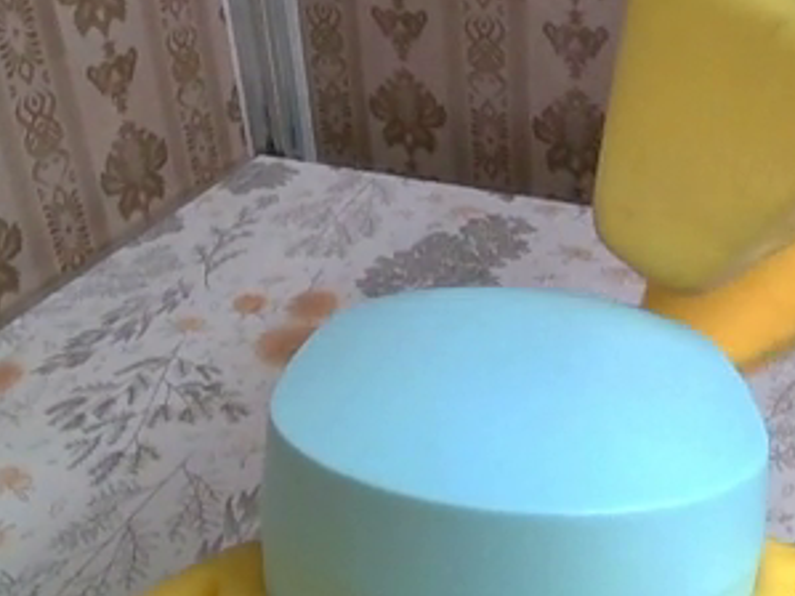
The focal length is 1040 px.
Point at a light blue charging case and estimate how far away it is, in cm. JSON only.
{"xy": [517, 490], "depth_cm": 6.6}
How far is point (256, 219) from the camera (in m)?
0.712
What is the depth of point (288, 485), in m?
0.073
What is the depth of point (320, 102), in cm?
85.3
